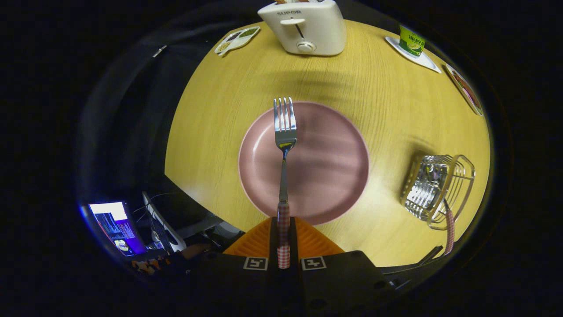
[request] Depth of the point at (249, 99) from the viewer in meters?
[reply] 0.269 m
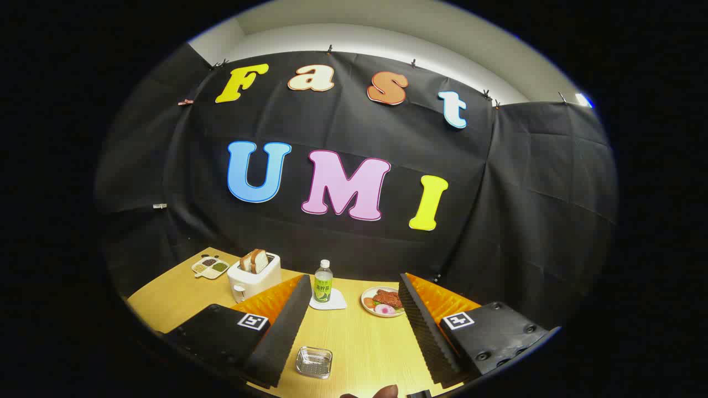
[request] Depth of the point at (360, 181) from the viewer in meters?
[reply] 0.797 m
